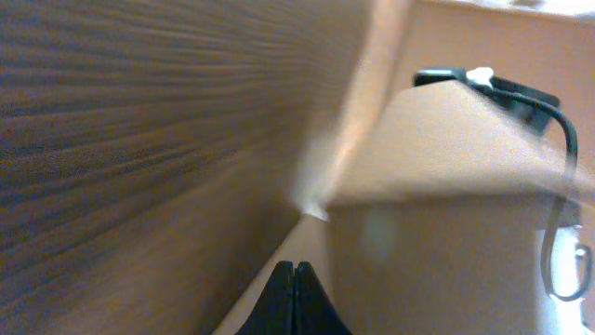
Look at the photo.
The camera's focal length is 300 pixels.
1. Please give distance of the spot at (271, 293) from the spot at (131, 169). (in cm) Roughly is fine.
Close to 5 centimetres.
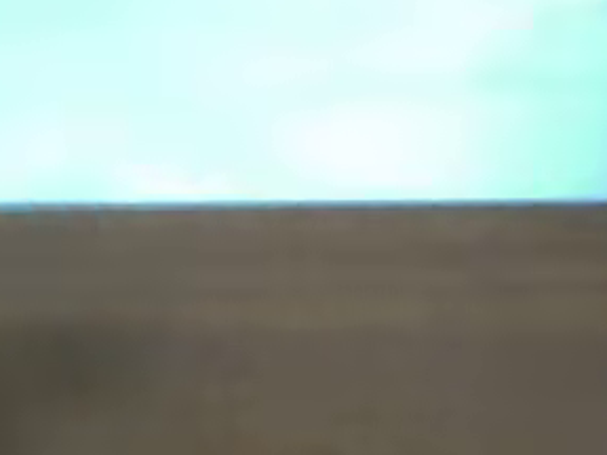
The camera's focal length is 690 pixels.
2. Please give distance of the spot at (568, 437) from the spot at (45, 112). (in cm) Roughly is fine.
Close to 49 centimetres.
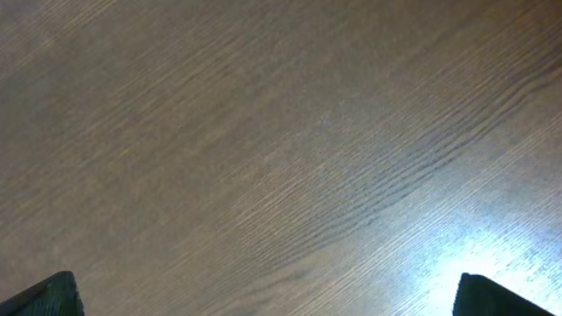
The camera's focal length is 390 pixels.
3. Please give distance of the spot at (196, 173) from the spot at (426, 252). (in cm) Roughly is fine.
Close to 21 centimetres.
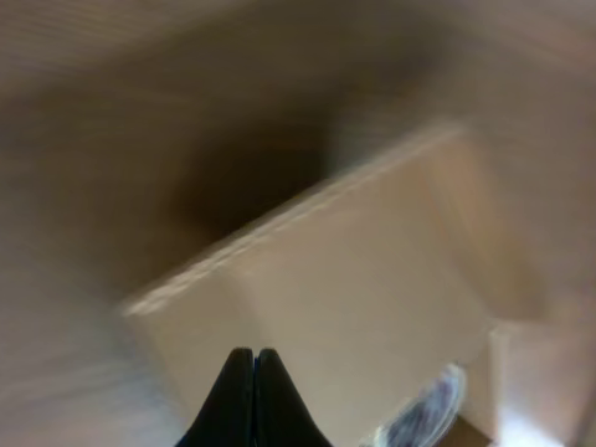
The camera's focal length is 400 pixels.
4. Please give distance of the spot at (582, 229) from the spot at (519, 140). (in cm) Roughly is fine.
Close to 25 centimetres.
